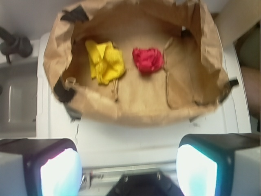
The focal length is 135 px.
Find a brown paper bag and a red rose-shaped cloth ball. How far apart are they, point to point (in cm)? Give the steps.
Brown paper bag: at (134, 116), depth ≈ 13.6 cm
Red rose-shaped cloth ball: at (148, 60), depth ≈ 23.8 cm
Gap in the image plane ≈ 9.3 cm
Depth gap = 23.8 - 13.6 = 10.2 cm
Distance = √(gap in the image plane² + depth gap²) = √(9.3² + 10.2²) = 13.8 cm
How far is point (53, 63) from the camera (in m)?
0.170
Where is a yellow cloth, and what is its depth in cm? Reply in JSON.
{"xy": [105, 61], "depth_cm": 24.0}
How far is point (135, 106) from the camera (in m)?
0.267
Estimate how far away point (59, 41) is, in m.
0.179
